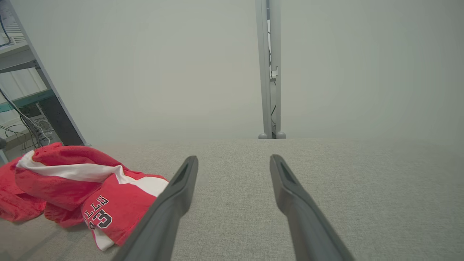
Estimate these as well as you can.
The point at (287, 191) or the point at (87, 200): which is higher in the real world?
the point at (287, 191)

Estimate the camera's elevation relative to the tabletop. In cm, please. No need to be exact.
approx. 20 centimeters

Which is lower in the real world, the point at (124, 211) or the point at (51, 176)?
the point at (124, 211)

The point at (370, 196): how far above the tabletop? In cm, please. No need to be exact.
approx. 0 centimeters

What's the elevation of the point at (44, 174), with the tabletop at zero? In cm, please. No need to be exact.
approx. 9 centimeters

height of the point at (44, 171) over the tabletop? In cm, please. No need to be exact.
approx. 10 centimeters

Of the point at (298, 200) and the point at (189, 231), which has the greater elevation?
the point at (298, 200)

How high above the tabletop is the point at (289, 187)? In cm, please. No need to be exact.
approx. 15 centimeters

